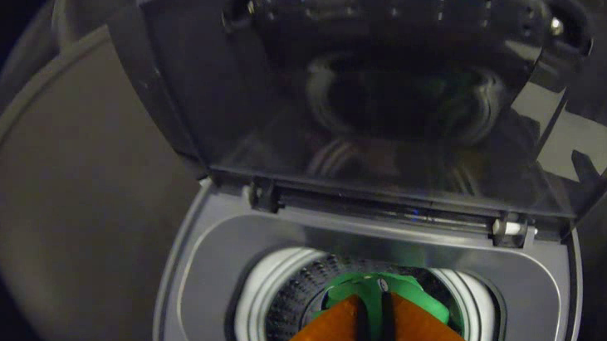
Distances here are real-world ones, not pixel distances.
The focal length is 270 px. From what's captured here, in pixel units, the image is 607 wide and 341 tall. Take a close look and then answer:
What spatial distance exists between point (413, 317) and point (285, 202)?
0.180 metres

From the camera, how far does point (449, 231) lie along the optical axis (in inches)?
7.96

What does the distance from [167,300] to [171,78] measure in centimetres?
26.0

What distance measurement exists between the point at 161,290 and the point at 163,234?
0.077 m

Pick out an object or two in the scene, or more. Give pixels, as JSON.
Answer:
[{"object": "green garment", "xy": [421, 293]}, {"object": "drum", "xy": [271, 305]}]

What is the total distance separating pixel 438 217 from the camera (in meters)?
0.211

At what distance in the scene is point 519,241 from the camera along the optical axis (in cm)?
17.0

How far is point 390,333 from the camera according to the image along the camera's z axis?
0.092m

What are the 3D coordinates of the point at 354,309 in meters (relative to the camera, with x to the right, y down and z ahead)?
(0.023, 0.084, 0.125)

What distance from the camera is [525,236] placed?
169 millimetres

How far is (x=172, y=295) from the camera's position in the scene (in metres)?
0.254

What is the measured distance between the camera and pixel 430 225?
0.691ft

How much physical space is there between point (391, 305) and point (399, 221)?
0.369ft

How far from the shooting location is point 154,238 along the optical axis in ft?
0.921

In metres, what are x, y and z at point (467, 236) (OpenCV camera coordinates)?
(0.137, 0.066, 0.194)
